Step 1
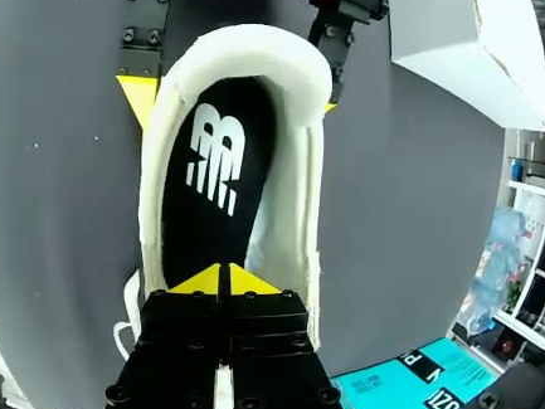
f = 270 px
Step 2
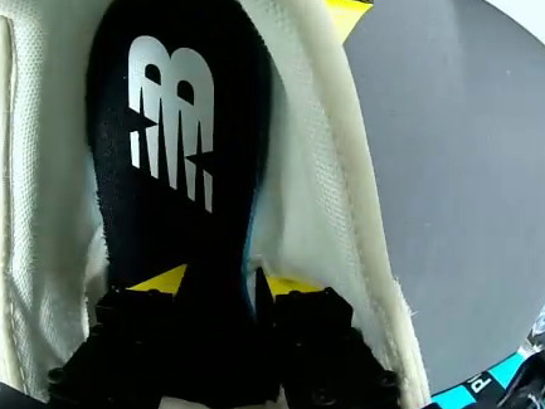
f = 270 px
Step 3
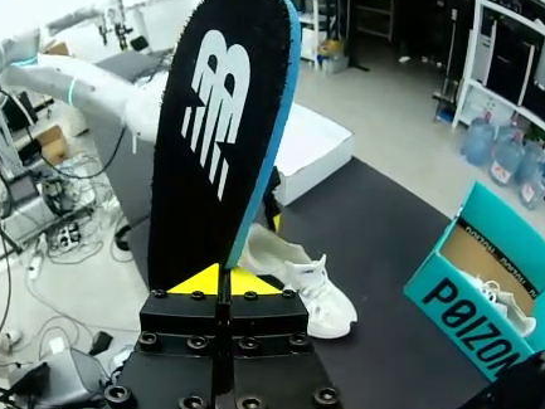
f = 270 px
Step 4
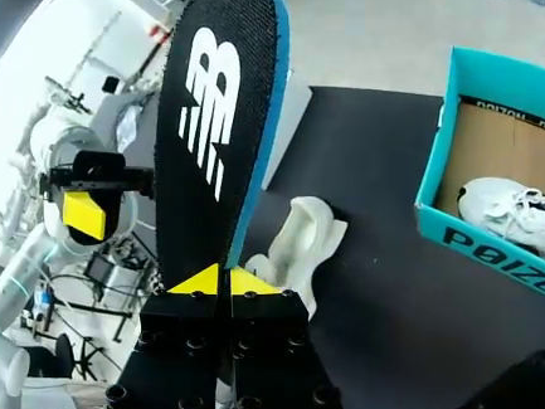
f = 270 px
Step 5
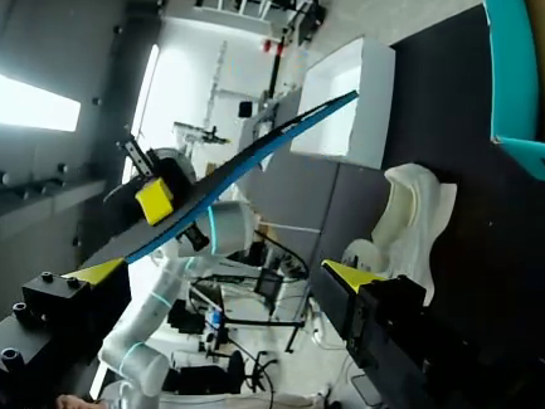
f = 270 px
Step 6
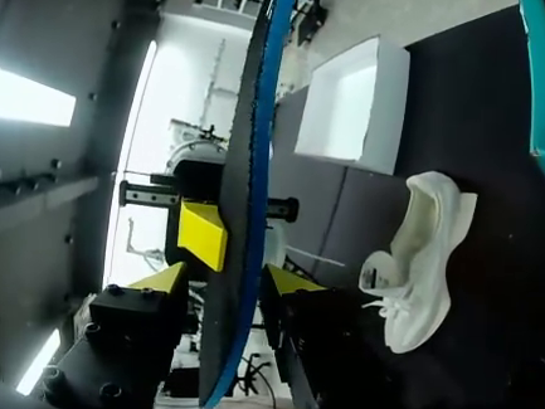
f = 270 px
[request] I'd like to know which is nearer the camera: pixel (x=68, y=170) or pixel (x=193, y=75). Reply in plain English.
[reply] That's pixel (x=68, y=170).
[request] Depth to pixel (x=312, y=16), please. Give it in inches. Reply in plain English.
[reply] Estimated at 118.4 inches.
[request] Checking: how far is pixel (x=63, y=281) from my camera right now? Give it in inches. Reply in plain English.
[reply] It's 150.3 inches away.
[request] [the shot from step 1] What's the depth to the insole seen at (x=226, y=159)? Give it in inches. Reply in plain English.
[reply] It's about 5.6 inches away.
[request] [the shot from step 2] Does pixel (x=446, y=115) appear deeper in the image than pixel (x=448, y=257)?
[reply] no
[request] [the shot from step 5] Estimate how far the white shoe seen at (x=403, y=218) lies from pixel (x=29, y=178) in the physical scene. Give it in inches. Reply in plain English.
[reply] About 152.5 inches, straight-line.
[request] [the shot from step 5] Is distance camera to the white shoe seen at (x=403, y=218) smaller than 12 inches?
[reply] no
